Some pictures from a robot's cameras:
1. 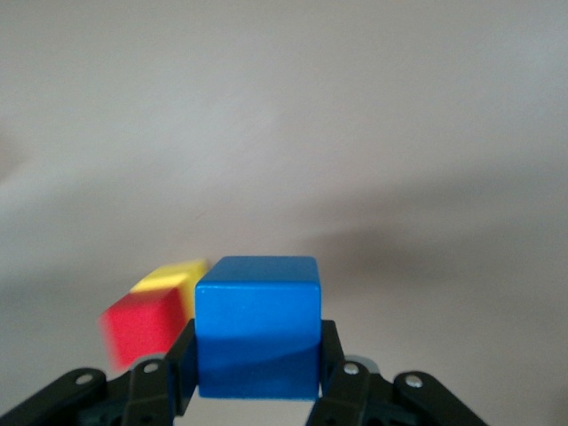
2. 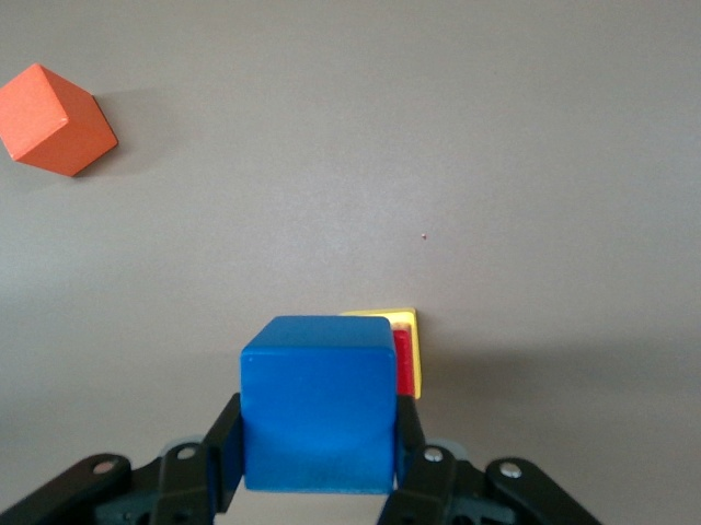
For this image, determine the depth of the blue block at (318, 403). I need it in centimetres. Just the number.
13.5
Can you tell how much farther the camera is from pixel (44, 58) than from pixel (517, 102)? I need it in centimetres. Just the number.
6.2
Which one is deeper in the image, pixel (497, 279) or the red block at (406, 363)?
pixel (497, 279)
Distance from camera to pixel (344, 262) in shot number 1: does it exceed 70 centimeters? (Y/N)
N.
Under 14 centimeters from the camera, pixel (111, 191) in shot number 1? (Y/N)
N.
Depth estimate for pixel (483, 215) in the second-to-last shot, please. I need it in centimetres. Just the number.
32.6
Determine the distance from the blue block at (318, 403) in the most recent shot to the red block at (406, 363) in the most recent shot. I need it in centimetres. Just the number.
8.3
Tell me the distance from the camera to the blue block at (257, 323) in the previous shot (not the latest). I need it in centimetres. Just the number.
13.5
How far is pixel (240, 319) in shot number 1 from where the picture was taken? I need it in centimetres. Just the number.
13.5
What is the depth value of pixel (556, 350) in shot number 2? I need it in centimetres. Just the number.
27.2
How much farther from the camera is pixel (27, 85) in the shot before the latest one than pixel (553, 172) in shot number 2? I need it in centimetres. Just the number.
6.2
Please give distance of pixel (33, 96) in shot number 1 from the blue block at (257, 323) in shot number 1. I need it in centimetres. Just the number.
35.7
